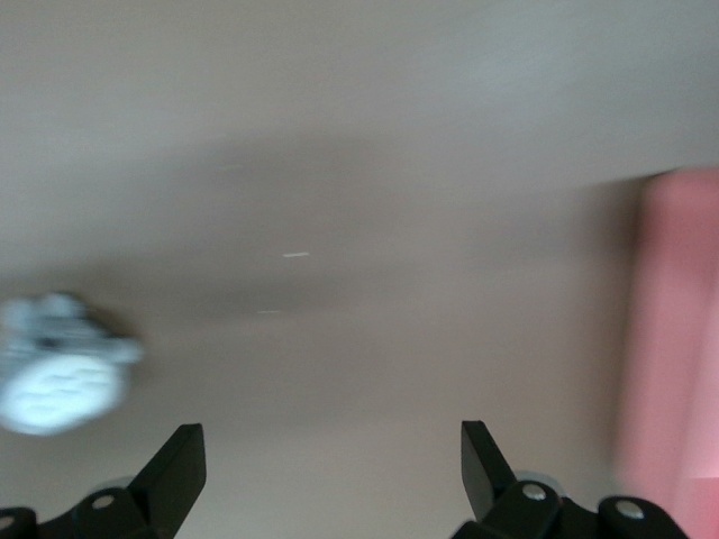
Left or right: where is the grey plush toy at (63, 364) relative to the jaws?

Confirmed: left.

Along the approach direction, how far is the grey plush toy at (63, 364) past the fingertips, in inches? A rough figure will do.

8 in along the approach axis.

